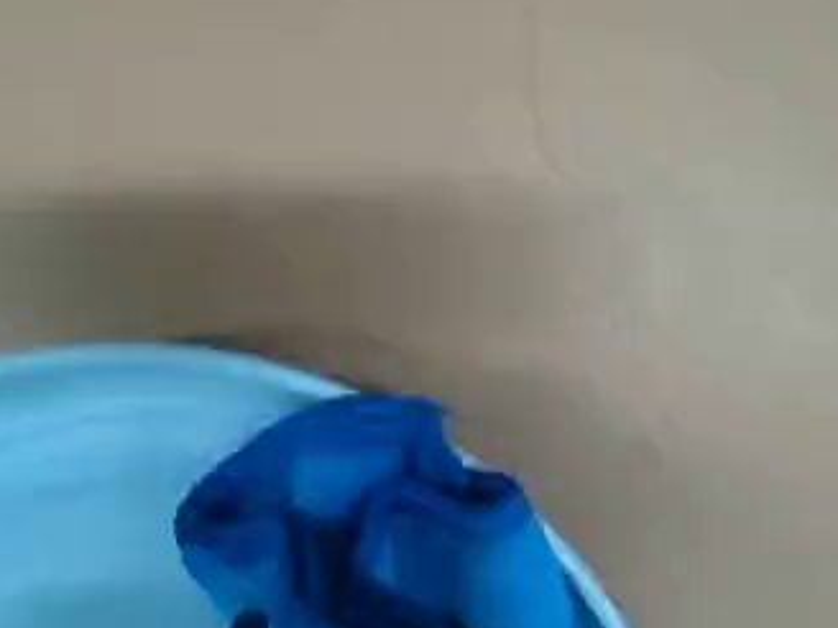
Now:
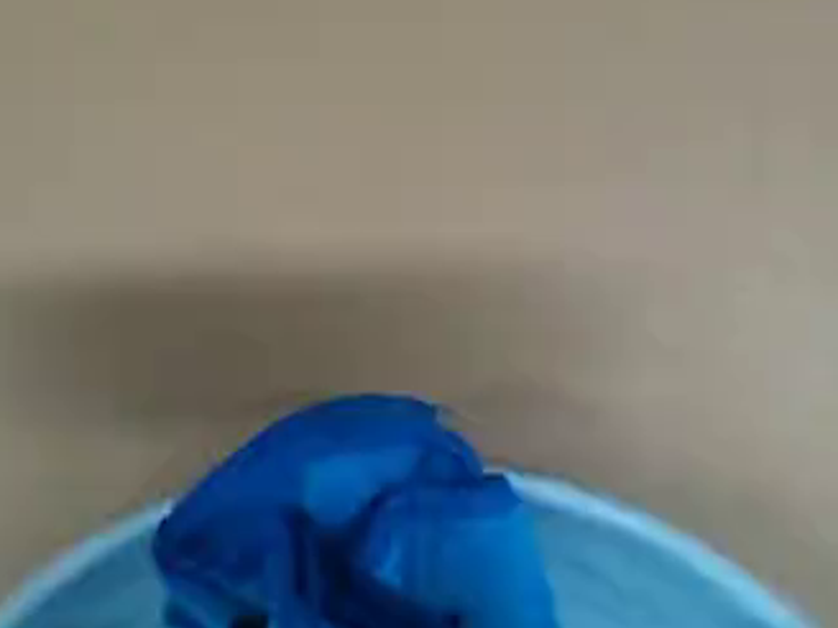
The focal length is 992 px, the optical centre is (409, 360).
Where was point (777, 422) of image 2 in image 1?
[544, 309]
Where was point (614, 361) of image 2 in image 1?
[381, 246]
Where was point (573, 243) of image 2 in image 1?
[341, 126]
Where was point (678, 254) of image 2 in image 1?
[446, 137]
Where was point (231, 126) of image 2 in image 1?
out of view
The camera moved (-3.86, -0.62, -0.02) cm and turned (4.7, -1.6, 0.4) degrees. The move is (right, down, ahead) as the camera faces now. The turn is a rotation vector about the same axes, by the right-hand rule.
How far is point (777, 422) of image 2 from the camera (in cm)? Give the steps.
Same point in image 1: (544, 309)
Lens distortion: small
With the camera's turn undone = (544, 309) rotated by (-4.7, 1.6, -0.4) degrees = (572, 389)
Disparity in x = 572 − 777 = -205 px
Pixels from centre = 572 − 409 = 163 px
Depth = (focal length × move right − pixels from centre × move ahead) ÷ disparity = (992 × (-3.86) − 163 × (-0.02)) ÷ (-205) = (-3829.12 − (-3.26)) ÷ (-205) = -3825.86 ÷ (-205) = 18.7 cm
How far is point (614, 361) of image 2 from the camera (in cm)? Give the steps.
Same point in image 1: (381, 246)
Lens distortion: small
With the camera's turn undone = (381, 246) rotated by (-4.7, 1.6, -0.4) degrees = (408, 328)
Disparity in x = 408 − 614 = -206 px
Pixels from centre = 408 − 409 = -1 px
Depth = (focal length × move right − pixels from centre × move ahead) ÷ disparity = (992 × (-3.86) − (-1) × (-0.02)) ÷ (-206) = (-3829.12 − 0.02) ÷ (-206) = -3829.14 ÷ (-206) = 18.6 cm
